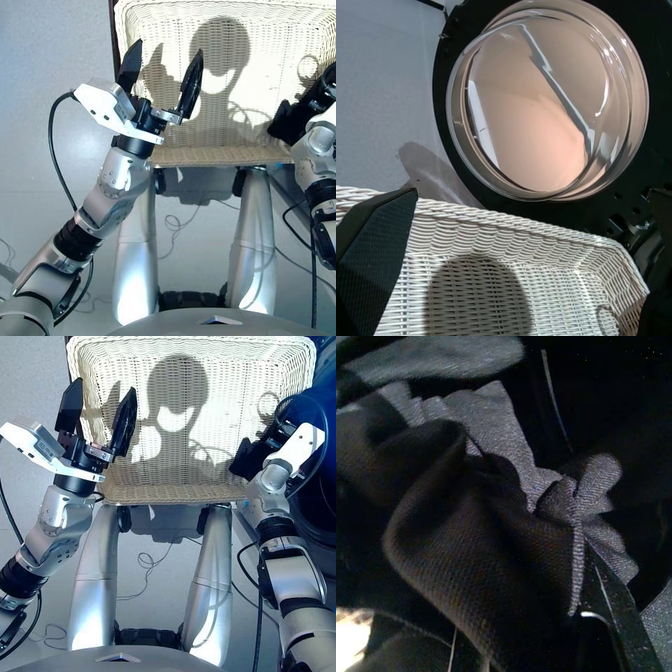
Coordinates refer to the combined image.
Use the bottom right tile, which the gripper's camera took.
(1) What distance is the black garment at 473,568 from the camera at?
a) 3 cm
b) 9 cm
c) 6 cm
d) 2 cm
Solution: b
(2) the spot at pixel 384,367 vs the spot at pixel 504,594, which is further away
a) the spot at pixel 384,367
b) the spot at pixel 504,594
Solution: a
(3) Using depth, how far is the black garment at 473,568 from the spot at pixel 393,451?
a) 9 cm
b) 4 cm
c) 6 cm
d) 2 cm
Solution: c
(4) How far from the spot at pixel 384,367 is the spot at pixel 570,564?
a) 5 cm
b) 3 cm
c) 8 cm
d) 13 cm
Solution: d
